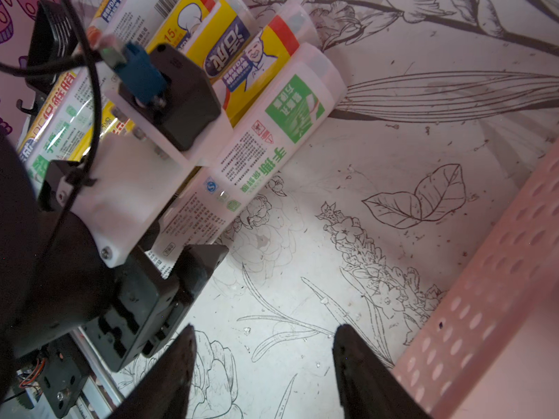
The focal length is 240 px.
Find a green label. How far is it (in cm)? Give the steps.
Location: (294, 109)
Edge pixels: (279, 92), (312, 125)
Size in the image = √((312 − 279)² + (125 − 92)²) = 47 px
Actual size ≈ 3.1 cm
Distance from the camera = focal length × actual size / size in the image = 240 × 3.1 / 47 = 15.8 cm
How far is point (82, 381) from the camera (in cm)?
27.8
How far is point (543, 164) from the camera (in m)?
0.14
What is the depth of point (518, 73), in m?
0.15
